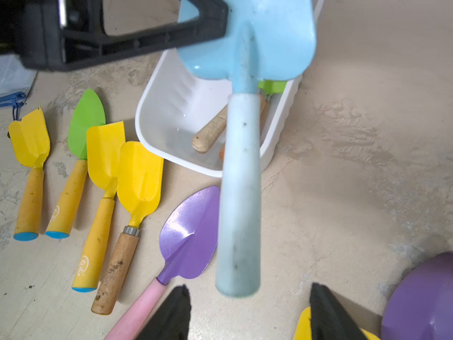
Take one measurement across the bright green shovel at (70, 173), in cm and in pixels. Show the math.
Actual size ≈ 20.2 cm
Opposite edges: (51, 237), (96, 94)
Size in pixels = √((96 - 51)² + (237 - 94)²) = 150 px
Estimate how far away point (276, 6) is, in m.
0.140
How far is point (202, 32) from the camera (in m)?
0.139
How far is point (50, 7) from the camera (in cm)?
10.0
